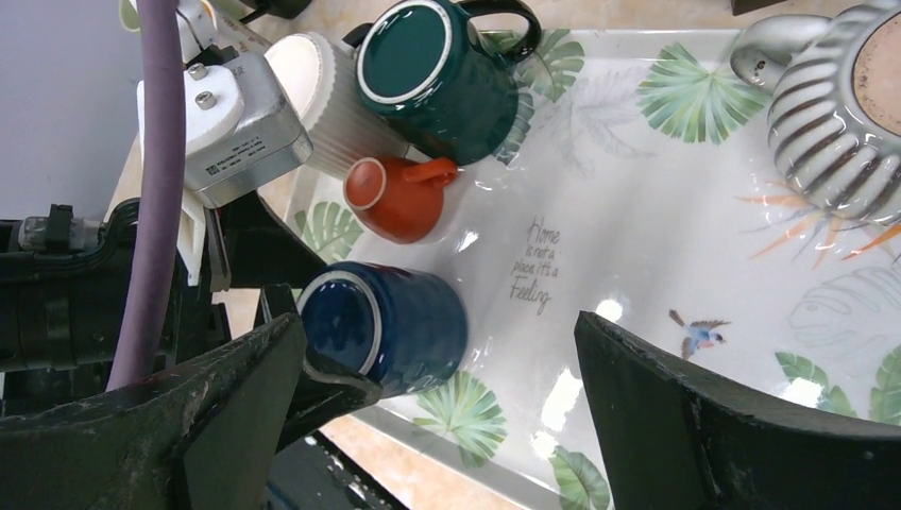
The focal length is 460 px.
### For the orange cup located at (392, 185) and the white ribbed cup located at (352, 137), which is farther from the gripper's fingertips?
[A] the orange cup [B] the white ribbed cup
B

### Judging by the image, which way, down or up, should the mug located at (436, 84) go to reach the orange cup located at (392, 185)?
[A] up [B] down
B

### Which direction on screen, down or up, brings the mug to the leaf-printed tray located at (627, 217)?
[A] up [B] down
B

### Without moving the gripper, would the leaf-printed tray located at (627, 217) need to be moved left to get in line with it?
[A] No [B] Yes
B

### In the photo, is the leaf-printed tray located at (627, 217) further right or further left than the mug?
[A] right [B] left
A

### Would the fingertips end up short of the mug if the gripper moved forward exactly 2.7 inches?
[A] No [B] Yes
B

